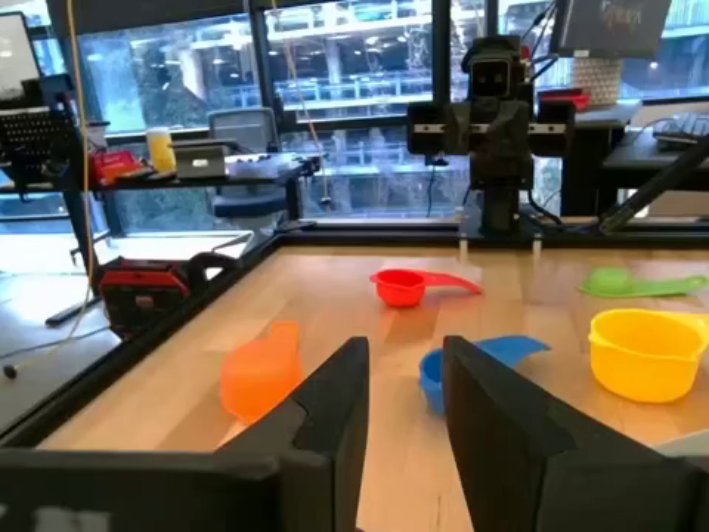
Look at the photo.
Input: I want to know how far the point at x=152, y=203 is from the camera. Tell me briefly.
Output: The camera is 11.6 feet from the point at x=152, y=203.
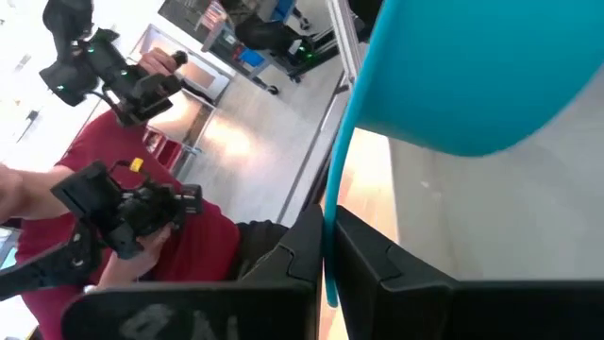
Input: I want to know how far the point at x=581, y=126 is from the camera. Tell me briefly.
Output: The camera is 0.5 feet from the point at x=581, y=126.
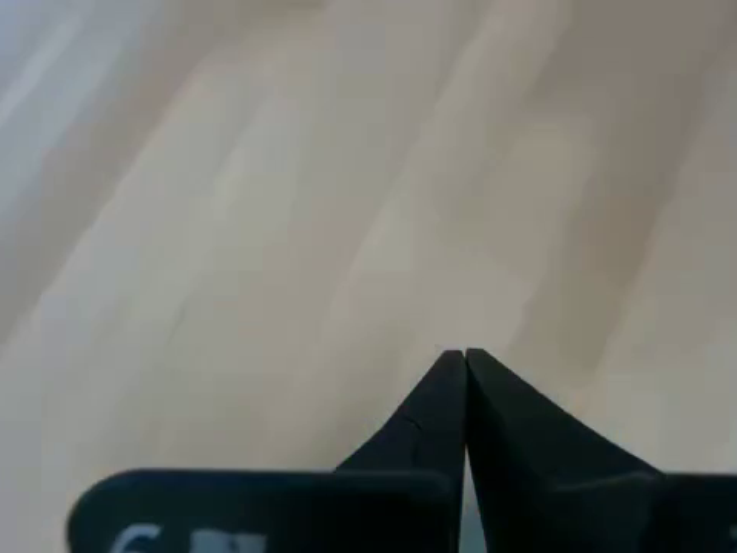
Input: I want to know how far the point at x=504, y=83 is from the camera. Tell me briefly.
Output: The camera is 0.9 feet from the point at x=504, y=83.
